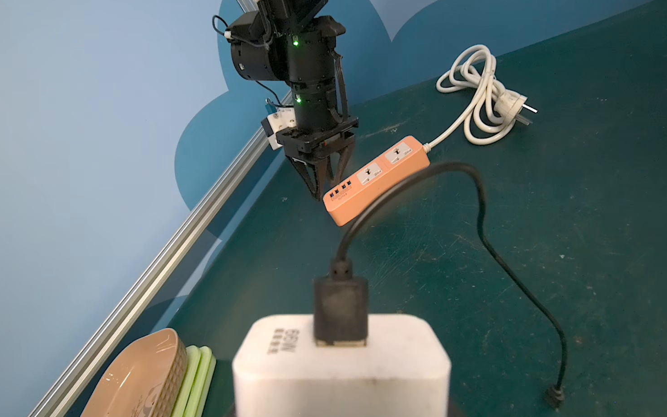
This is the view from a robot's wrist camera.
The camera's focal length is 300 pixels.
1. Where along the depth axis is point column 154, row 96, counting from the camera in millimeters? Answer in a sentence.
The z-distance from the camera to point column 154, row 96 is 527 millimetres.
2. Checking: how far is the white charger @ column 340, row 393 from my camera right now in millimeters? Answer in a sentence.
The range from the camera to the white charger @ column 340, row 393 is 62 millimetres.
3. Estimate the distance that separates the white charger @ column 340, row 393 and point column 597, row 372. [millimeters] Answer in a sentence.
Measured point to point, the white charger @ column 340, row 393 and point column 597, row 372 are 228 millimetres apart.
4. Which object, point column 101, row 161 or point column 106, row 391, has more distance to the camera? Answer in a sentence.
Between point column 101, row 161 and point column 106, row 391, the one lying at greater depth is point column 101, row 161.
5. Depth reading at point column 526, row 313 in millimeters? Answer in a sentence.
The distance between the lens and point column 526, row 313 is 239 millimetres.
